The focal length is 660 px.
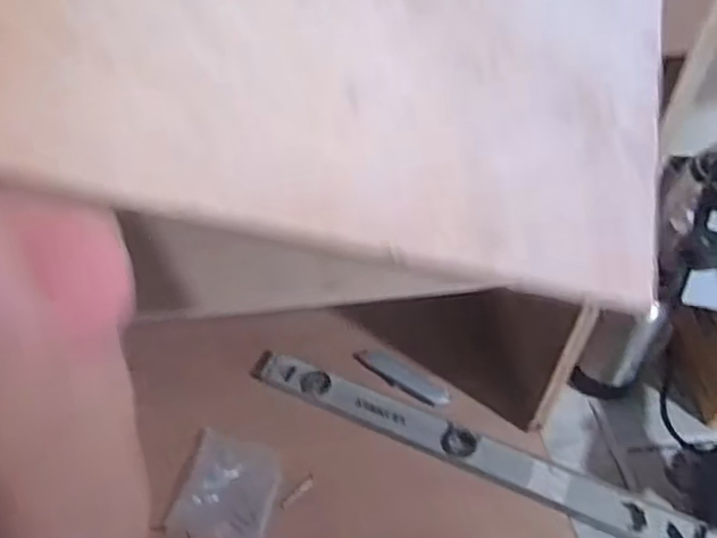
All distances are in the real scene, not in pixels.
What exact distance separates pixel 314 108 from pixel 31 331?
11.8 centimetres

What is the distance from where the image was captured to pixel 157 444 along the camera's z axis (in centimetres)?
93.7

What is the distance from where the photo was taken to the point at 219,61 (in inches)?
8.24

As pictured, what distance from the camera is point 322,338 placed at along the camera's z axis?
1.05 meters

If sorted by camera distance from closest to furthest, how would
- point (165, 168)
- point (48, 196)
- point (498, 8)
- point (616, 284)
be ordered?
1. point (48, 196)
2. point (165, 168)
3. point (498, 8)
4. point (616, 284)

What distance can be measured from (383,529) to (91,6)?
842 mm

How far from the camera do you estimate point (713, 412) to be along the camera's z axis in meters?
0.96

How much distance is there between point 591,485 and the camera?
2.950 ft

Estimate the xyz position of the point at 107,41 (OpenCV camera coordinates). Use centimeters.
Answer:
(-7.4, -6.6, 18.8)

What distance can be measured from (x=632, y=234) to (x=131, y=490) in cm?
27.5

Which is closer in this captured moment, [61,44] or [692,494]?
[61,44]

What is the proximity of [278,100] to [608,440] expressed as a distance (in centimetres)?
87.6

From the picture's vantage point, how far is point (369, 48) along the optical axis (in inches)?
9.70

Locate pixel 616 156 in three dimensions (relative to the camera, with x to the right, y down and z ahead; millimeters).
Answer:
(128, -56, 342)

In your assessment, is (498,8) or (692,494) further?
(692,494)

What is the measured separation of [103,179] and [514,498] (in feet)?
2.70

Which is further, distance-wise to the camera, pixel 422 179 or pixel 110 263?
pixel 422 179

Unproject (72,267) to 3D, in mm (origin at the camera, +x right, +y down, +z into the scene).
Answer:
(-83, 0, 184)

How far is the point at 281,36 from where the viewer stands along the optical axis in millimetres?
222

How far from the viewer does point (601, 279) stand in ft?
1.10

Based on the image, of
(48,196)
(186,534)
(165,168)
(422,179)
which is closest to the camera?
(48,196)

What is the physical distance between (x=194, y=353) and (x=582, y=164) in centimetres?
77.1

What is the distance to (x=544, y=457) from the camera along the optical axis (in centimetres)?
93.5
